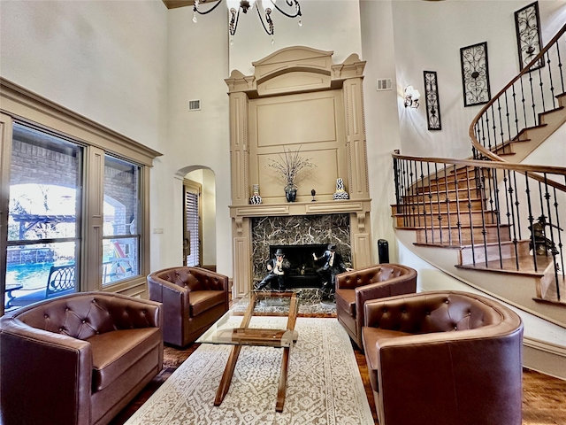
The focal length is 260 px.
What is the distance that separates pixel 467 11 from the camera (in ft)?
17.5

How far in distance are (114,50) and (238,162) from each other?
2.53 m

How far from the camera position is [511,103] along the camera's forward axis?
4.88 meters

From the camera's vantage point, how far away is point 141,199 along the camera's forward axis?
15.8 feet

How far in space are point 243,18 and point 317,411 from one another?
646 cm

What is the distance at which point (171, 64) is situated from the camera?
5660 mm

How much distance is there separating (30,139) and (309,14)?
5.01m

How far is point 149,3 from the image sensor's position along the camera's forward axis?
5.04 m

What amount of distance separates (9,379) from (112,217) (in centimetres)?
291

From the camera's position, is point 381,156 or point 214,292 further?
point 381,156

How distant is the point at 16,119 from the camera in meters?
2.71

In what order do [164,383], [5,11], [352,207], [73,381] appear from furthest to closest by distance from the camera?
1. [352,207]
2. [5,11]
3. [164,383]
4. [73,381]

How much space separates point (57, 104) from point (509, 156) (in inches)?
243

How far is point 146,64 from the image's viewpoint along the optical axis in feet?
16.2

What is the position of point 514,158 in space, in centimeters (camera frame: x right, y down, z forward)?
(353, -83, 404)

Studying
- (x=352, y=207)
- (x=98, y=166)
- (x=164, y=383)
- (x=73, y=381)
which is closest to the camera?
(x=73, y=381)

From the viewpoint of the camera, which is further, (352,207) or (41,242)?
(352,207)

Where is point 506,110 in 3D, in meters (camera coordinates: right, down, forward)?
(4.09, -1.87, 4.85)

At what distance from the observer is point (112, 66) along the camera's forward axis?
4.09m

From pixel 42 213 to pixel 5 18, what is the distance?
1.99 meters

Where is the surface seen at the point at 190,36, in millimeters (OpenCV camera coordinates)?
(-1967, -3737, 5641)

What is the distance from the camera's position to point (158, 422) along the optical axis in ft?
5.78

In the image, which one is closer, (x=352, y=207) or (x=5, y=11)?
(x=5, y=11)
